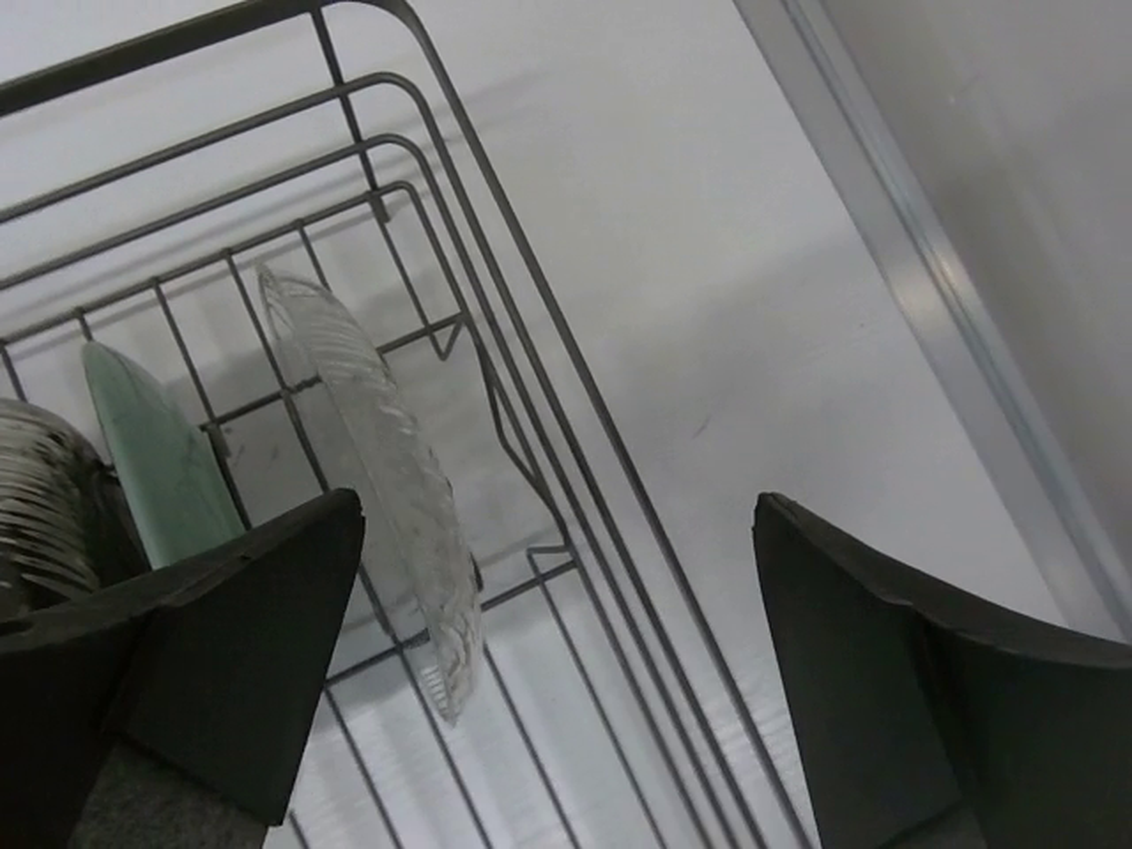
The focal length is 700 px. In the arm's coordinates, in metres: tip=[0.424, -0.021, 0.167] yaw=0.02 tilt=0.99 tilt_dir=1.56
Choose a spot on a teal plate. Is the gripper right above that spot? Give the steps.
Teal plate: pixel (183, 508)
Going straight down, the gripper lands at: (550, 505)
Gap right in the image: about -0.086 m
Gap up in the image: about -0.001 m
Image right, in the arm's axes = (cos(yaw), sin(yaw)) = (cos(0.02), sin(0.02)) = (1.000, 0.020)
Image up, in the arm's axes = (-sin(yaw), cos(yaw)) = (-0.020, 1.000)
Move = gap right * image right + gap up * image up = -0.086 * (1.000, 0.020) + (-0.001) * (-0.020, 1.000) = (-0.086, -0.003) m
Target = tip + move = (0.424, -0.021) + (-0.086, -0.003) = (0.338, -0.024) m
Length of the move = sqrt((-0.086)^2 + (-0.003)^2) = 0.086 m
Lined up (within 0.02 m)? 0.086 >= 0.02, so no
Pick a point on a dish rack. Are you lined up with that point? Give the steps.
Dish rack: pixel (685, 796)
Going straight down, the gripper lands at: (550, 505)
Gap right in the image: about 0.059 m
Gap up in the image: about -0.121 m
Image right, in the arm's axes = (cos(yaw), sin(yaw)) = (cos(0.02), sin(0.02)) = (1.000, 0.020)
Image up, in the arm's axes = (-sin(yaw), cos(yaw)) = (-0.020, 1.000)
Move = gap right * image right + gap up * image up = 0.059 * (1.000, 0.020) + (-0.121) * (-0.020, 1.000) = (0.061, -0.120) m
Target = tip + move = (0.424, -0.021) + (0.061, -0.120) = (0.485, -0.141) m
Length of the move = sqrt(0.061^2 + (-0.120)^2) = 0.135 m
Lined up (within 0.02 m)? 0.135 >= 0.02, so no
